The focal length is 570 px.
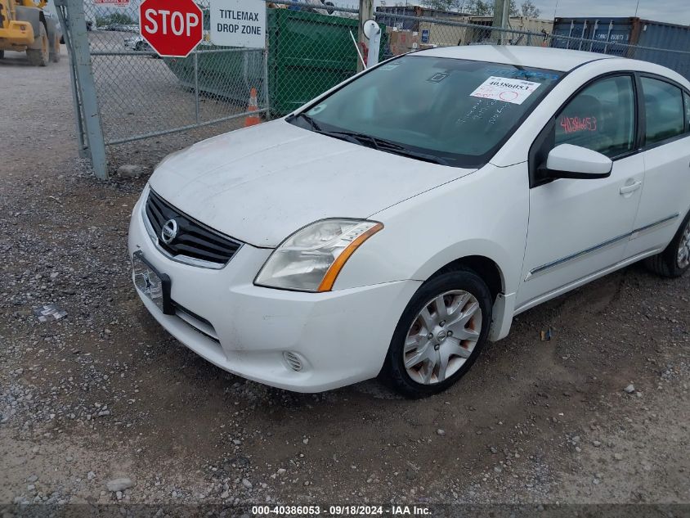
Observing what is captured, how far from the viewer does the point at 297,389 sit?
2445 mm

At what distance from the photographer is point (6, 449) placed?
7.97ft

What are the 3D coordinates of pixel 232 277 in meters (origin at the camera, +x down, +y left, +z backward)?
(0.08, 0.47, -2.40)

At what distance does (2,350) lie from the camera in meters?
3.07

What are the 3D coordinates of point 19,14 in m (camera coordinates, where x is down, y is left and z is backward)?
(-6.63, 8.84, -15.47)

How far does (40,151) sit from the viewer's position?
6.56 meters

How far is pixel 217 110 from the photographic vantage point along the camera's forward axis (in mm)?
8025

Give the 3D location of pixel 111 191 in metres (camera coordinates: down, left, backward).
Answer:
(-0.64, 2.23, -5.45)

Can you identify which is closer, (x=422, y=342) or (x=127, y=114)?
(x=422, y=342)

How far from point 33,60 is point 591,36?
1799 cm

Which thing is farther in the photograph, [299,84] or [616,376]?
[299,84]

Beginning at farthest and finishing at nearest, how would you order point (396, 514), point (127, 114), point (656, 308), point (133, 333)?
1. point (127, 114)
2. point (656, 308)
3. point (133, 333)
4. point (396, 514)

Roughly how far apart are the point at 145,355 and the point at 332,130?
168 cm

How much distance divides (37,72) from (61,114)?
24.1 ft

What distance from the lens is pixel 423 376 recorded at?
284 cm

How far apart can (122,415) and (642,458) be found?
245 cm

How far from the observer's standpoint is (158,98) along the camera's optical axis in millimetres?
8181

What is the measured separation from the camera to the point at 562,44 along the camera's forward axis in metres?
17.9

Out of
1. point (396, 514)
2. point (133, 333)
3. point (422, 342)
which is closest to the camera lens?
point (396, 514)

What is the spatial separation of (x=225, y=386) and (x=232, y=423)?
0.28 meters

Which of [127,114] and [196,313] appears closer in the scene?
[196,313]

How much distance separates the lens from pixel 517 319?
12.7 feet

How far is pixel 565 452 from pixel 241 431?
1.52 metres
